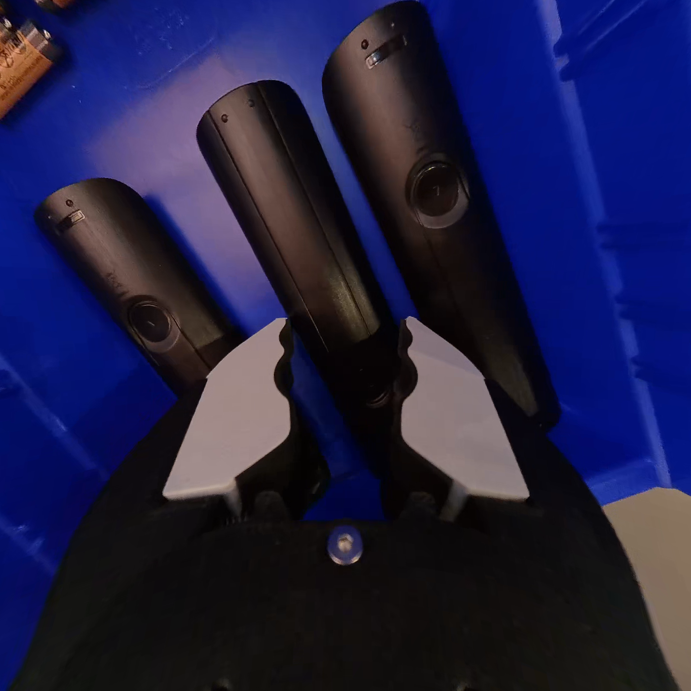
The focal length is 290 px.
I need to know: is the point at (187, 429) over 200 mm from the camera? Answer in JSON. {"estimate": false}
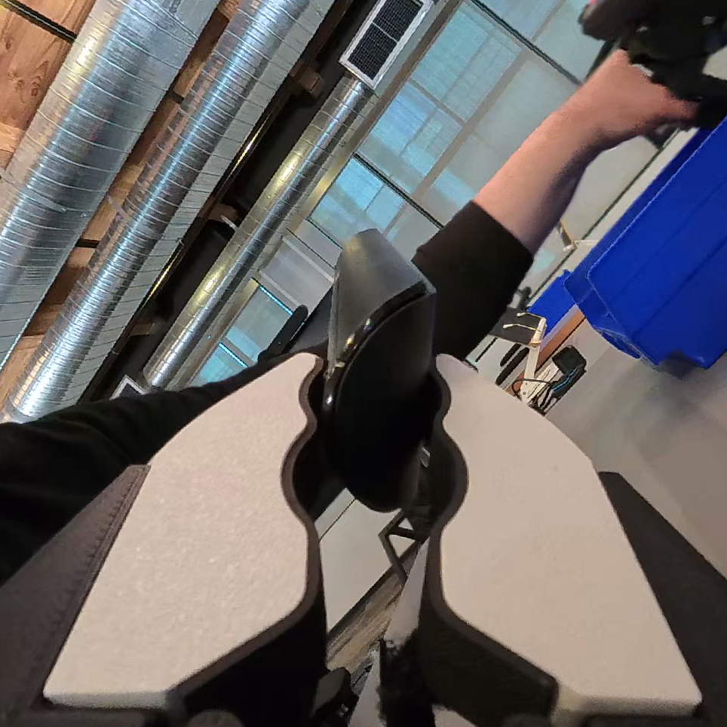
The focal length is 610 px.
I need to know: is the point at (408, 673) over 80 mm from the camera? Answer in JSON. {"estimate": true}
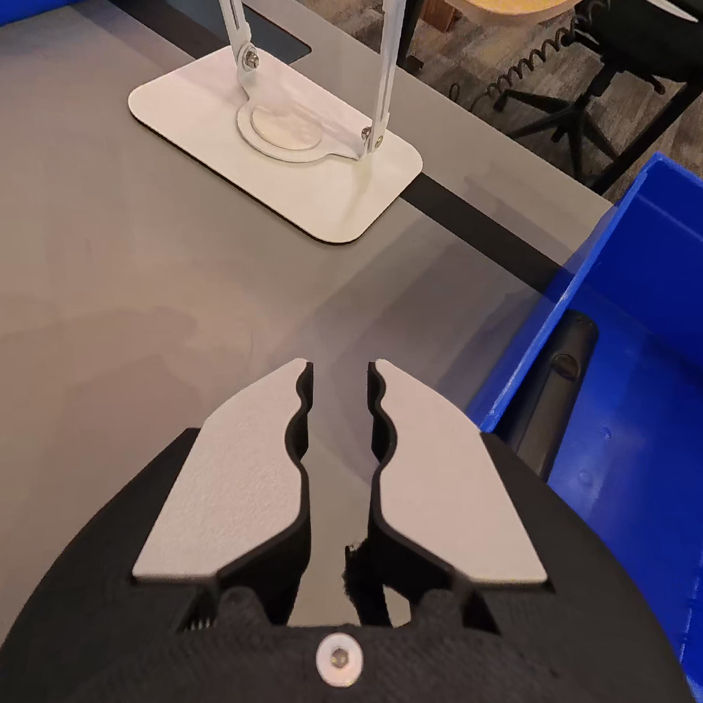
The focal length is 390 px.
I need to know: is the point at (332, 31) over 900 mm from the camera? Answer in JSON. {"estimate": false}
